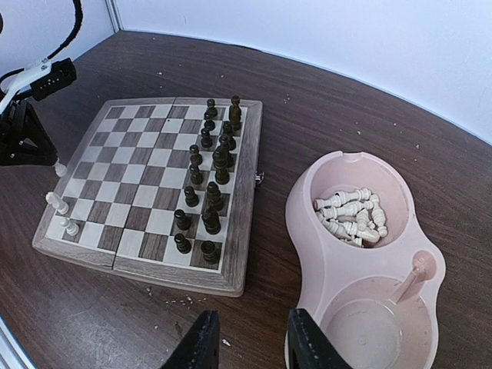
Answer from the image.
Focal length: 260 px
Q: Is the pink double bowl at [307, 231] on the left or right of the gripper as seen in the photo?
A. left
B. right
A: B
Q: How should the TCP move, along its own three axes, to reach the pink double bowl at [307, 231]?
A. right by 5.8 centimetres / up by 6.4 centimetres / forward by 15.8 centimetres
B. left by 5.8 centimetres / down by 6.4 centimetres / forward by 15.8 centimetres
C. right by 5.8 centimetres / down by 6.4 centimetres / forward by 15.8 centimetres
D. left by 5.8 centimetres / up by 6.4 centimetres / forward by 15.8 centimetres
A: C
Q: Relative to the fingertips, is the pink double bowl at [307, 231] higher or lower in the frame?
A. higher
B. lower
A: A
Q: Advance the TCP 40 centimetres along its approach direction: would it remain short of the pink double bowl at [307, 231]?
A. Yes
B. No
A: B
